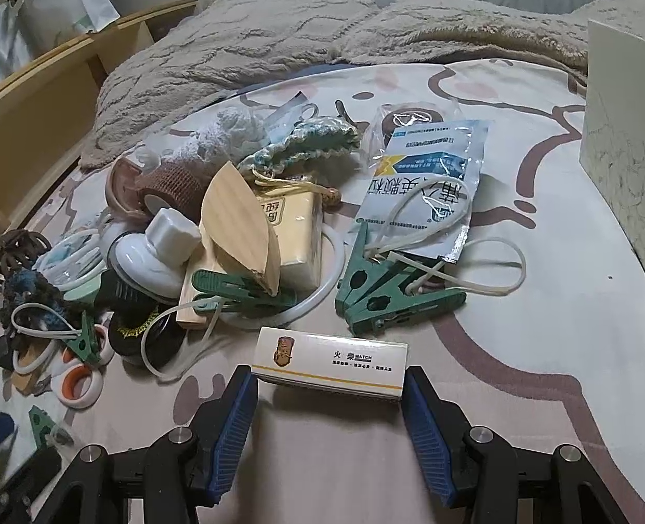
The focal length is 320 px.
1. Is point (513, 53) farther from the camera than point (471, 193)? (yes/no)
Yes.
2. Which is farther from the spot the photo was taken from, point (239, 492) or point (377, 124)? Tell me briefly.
point (377, 124)
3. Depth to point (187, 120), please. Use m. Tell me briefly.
Approximately 0.446 m.
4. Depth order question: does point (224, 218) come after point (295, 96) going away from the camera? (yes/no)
No.
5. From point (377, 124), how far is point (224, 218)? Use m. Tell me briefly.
~0.156 m
